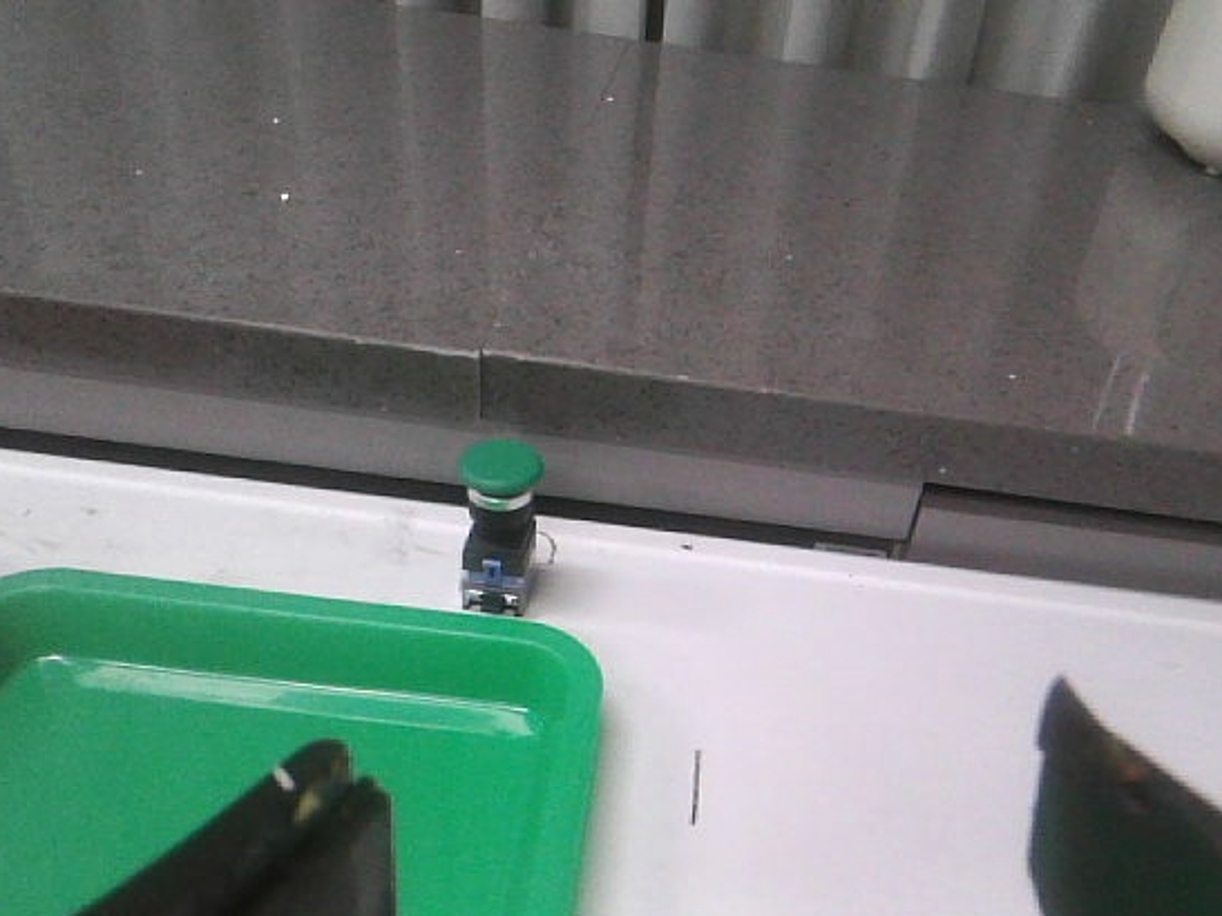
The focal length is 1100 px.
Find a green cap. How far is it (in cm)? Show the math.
Position in the image: (497, 468)
Edges: (461, 468), (543, 468)
Span in the image = 543 - 461 = 82 px
True span ≈ 3.6 cm
Depth = focal length · true span / span in the image = 1100 · 3.6 / 82 = 48.3 cm
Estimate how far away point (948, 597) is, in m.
0.561
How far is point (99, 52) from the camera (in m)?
0.806
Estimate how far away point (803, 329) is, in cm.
58.1
